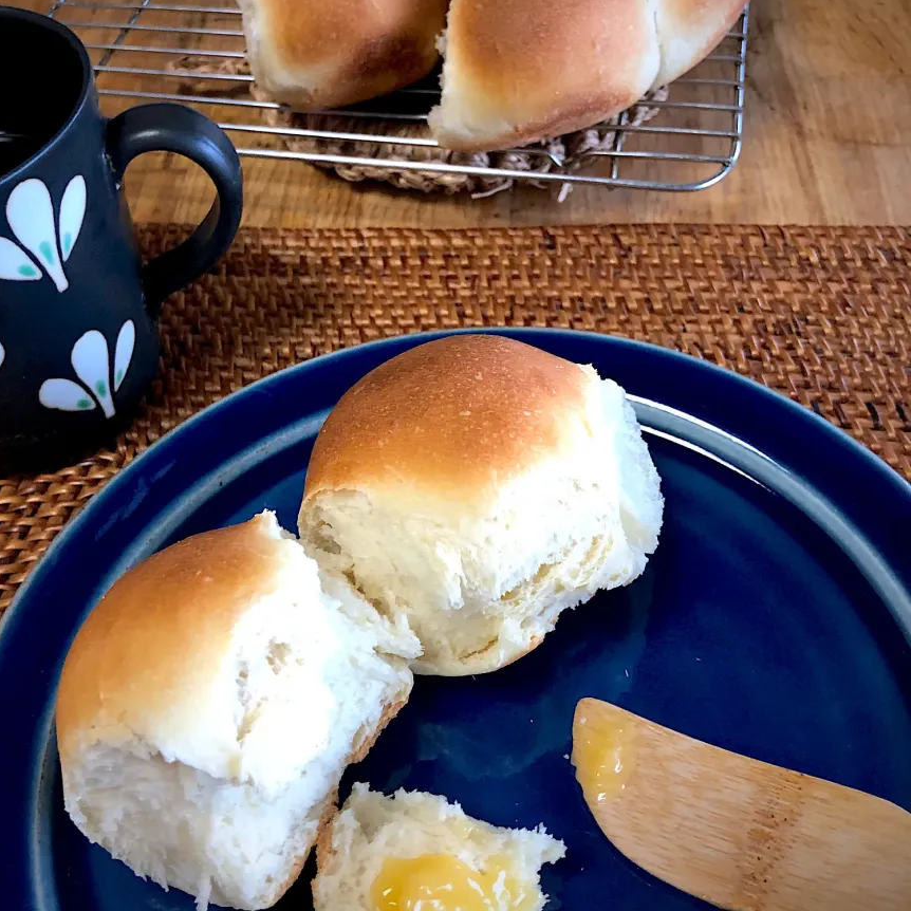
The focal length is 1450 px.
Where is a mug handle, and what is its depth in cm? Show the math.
Pixel: (204, 154)
Opposite edges: (166, 106), (198, 275)
Size in the image = √((198 − 166)² + (275 − 106)²) = 172 px
Actual size ≈ 4.4 cm
Depth = focal length × actual size / size in the image = 1450 × 4.4 / 172 = 37.1 cm
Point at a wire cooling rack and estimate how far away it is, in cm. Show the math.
Pixel: (204, 63)
Opposite edges: (56, 5), (727, 169)
Size in the image = √((727 − 56)² + (169 − 5)²) = 691 px
Actual size ≈ 24.5 cm
Depth = focal length × actual size / size in the image = 1450 × 24.5 / 691 = 51.4 cm
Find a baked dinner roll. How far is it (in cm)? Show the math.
Pixel: (479, 497)
Opposite edges: (298, 516), (656, 481)
Size in the image = √((656 − 298)² + (516 − 481)²) = 360 px
Actual size ≈ 8.2 cm
Depth = focal length × actual size / size in the image = 1450 × 8.2 / 360 = 33.0 cm
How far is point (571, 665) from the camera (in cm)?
33.7
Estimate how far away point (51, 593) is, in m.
0.34
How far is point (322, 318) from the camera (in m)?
0.43
